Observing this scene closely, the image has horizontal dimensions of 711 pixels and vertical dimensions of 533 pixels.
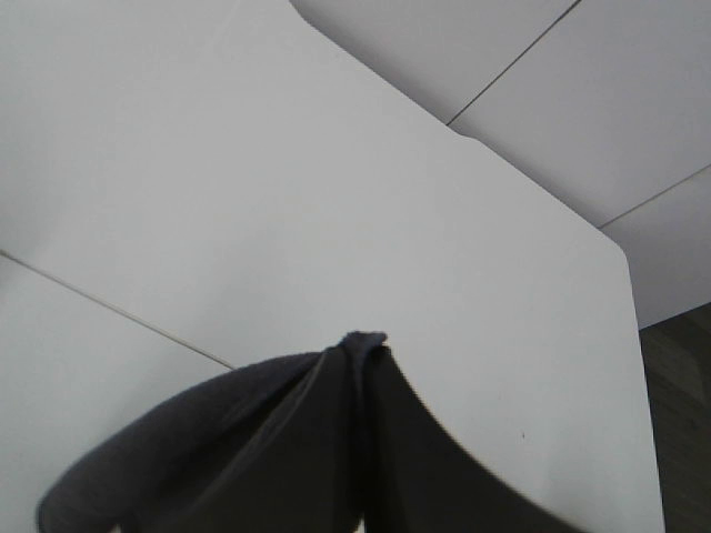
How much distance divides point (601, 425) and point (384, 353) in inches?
31.61

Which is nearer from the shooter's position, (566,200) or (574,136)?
(574,136)

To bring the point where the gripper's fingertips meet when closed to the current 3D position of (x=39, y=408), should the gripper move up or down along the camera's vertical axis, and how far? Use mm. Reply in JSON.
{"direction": "down", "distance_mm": 93}

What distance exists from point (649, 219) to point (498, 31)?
50.2cm

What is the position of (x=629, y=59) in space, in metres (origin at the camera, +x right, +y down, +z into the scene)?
(0.427, -0.283, 0.856)

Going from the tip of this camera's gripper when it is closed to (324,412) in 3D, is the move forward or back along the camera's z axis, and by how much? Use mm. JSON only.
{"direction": "back", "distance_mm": 32}

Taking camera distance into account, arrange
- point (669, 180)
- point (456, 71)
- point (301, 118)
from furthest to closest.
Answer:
point (669, 180) → point (456, 71) → point (301, 118)

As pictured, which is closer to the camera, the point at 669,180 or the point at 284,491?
the point at 284,491

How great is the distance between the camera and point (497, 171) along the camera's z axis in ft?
3.250

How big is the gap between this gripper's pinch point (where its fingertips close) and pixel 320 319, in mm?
487

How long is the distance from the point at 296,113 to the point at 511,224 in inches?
16.28

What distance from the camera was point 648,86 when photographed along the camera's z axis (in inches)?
34.73

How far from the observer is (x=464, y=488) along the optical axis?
6.8cm

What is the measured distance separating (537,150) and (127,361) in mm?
812

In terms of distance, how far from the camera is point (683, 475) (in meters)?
2.115

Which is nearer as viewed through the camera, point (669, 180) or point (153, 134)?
point (153, 134)

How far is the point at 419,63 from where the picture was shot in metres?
0.935

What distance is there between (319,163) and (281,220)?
0.409ft

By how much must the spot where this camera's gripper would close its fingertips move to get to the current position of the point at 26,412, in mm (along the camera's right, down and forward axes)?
(-243, 95, 290)

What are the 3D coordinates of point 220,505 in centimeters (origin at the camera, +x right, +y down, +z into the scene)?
(-1.5, 3.0, 6.4)

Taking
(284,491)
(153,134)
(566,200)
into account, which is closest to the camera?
(284,491)

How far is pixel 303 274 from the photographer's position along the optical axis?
622mm

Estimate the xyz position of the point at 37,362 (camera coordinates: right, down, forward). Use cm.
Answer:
(-24.6, 9.4, 43.0)

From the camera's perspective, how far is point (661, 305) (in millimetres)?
1251

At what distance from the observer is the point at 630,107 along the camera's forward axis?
915 mm

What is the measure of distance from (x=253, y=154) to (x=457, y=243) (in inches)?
12.97

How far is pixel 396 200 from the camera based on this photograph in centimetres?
78.4
